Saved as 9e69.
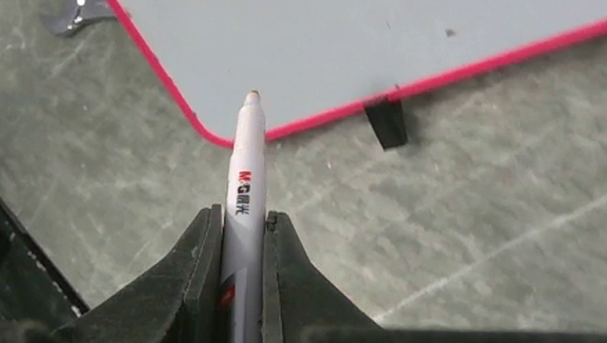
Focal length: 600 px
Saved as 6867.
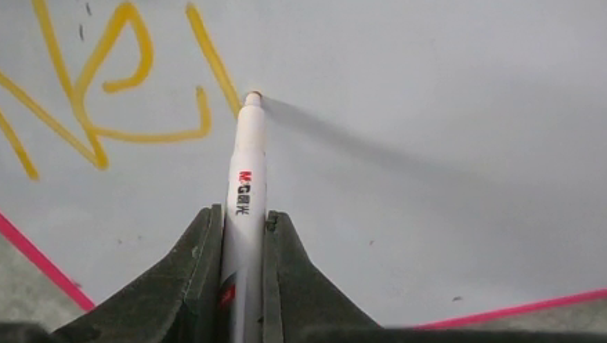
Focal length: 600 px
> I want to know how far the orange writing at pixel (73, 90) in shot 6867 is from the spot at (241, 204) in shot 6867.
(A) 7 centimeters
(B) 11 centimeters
(A) 7 centimeters
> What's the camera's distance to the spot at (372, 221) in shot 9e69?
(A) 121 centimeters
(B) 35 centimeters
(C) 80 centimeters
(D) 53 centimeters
(B) 35 centimeters
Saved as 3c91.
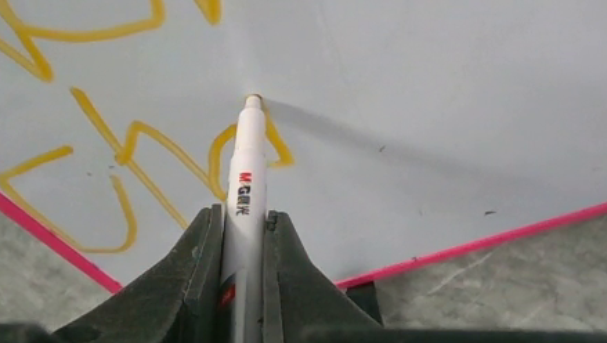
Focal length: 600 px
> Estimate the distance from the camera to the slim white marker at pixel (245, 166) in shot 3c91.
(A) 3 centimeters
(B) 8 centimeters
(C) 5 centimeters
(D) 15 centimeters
(D) 15 centimeters
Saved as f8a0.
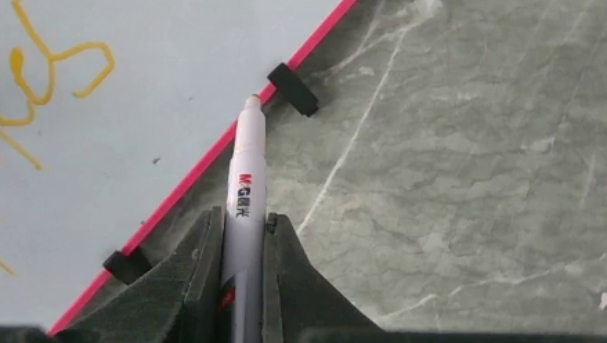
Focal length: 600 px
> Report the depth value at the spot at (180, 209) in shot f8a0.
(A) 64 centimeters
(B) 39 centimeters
(B) 39 centimeters
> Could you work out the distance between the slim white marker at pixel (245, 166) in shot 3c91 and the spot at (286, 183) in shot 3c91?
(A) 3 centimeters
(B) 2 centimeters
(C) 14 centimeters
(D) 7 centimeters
(D) 7 centimeters
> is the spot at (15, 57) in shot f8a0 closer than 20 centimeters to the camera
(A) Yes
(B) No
(B) No
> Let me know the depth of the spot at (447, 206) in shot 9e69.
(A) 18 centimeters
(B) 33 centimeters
(B) 33 centimeters
